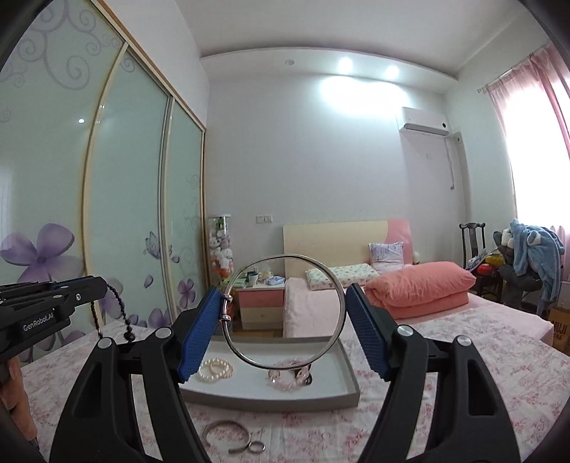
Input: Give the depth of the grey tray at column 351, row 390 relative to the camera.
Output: Somewhere near 0.9 feet.
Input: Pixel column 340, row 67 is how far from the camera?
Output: That's 7.2 feet.
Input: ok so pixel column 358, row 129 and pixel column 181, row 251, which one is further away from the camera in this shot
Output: It's pixel column 358, row 129.
